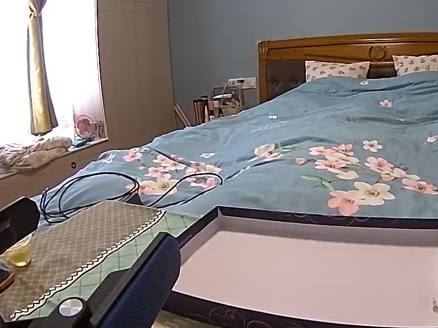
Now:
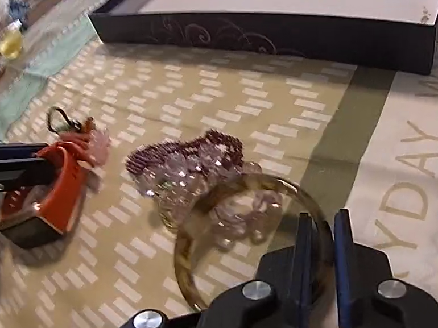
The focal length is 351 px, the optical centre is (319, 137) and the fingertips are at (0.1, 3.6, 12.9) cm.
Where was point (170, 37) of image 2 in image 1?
[228, 323]
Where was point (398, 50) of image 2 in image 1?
out of view
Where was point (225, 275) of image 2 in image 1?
out of view
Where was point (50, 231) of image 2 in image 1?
out of view
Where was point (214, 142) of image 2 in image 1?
out of view
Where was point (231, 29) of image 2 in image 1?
out of view
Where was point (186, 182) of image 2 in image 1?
out of view
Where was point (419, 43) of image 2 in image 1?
out of view
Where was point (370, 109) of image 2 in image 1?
out of view
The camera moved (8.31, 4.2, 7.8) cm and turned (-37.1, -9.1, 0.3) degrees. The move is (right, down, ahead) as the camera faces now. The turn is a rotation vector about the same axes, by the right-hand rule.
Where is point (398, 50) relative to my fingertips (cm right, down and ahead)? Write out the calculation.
Same point in image 1: out of view, so can't triangulate
Estimated depth ≈ 18.1 cm
Right of the camera ≈ 4.2 cm
Down from the camera ≈ -4.7 cm
Offset = (right, down, depth) - fingertips = (4.2, -4.7, 18.1) - (0.1, 3.6, 12.9) = (4.1, -8.3, 5.2) cm
Would the fingertips close on that exact spot? no
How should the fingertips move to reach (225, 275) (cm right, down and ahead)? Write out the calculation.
Same point in image 1: out of view, so can't triangulate
Estimated depth ≈ 12.7 cm
Right of the camera ≈ -3.7 cm
Down from the camera ≈ 5.4 cm
Offset = (right, down, depth) - fingertips = (-3.7, 5.4, 12.7) - (0.1, 3.6, 12.9) = (-3.8, 1.8, -0.2) cm
Would the fingertips close on that exact spot? maybe
